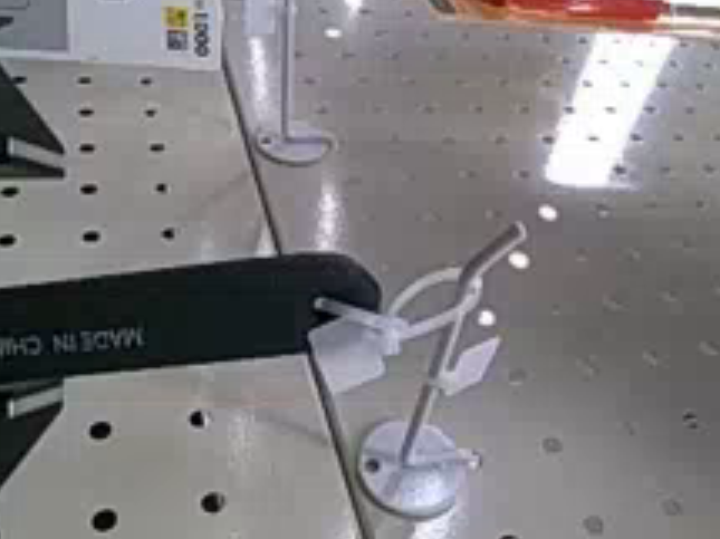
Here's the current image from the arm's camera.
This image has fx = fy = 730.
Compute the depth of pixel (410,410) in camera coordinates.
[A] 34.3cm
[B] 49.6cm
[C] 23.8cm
C
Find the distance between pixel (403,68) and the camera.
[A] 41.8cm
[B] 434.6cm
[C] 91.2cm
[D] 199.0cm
A
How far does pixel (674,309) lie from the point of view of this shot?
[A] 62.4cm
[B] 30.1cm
B
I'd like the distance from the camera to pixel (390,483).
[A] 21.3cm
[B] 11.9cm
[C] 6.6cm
A
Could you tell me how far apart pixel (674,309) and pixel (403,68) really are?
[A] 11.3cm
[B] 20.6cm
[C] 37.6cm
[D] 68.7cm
B
